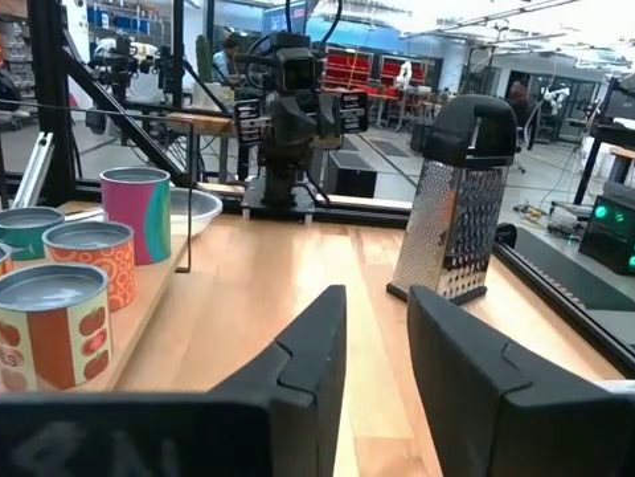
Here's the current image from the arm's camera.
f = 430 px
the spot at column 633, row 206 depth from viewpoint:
115 inches
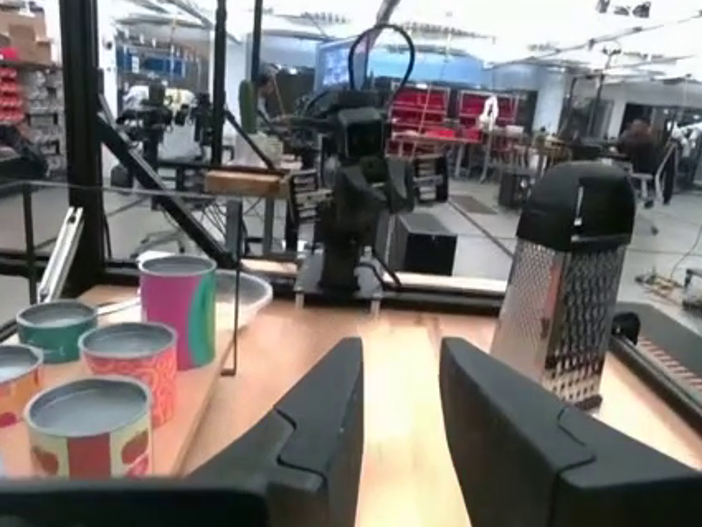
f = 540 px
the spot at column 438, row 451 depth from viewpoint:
18 inches
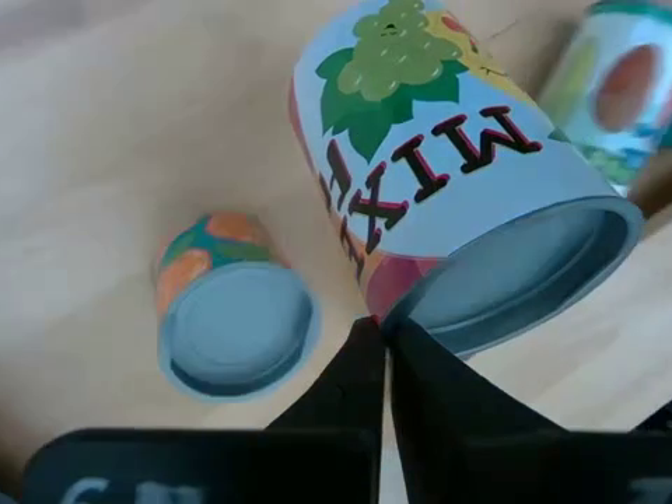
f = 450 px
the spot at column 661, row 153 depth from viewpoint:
13 inches
